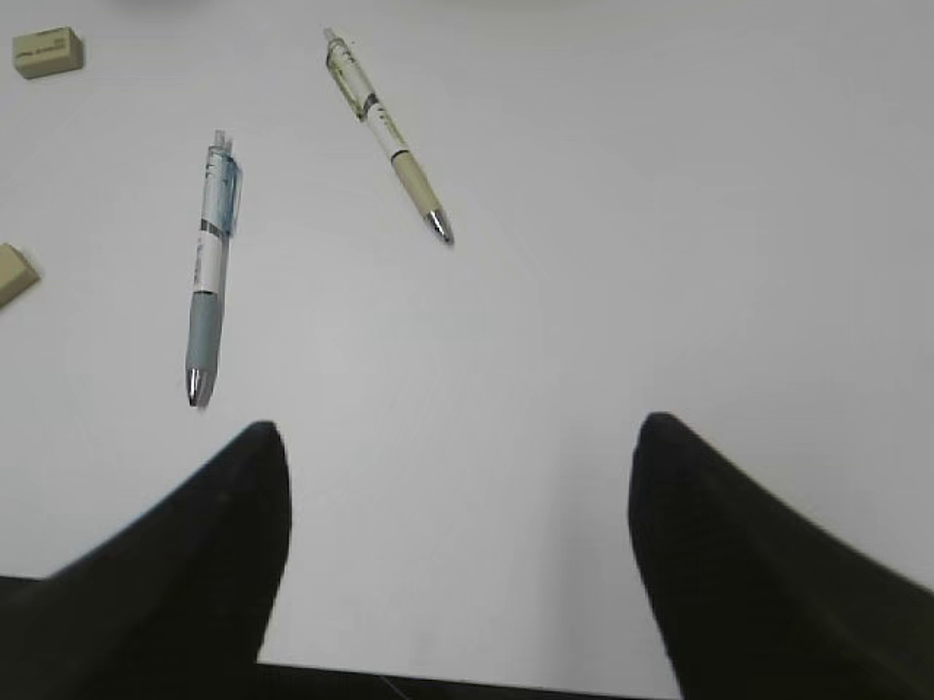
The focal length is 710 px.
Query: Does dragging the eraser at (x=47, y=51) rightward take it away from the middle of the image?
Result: no
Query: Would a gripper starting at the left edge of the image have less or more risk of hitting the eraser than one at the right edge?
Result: more
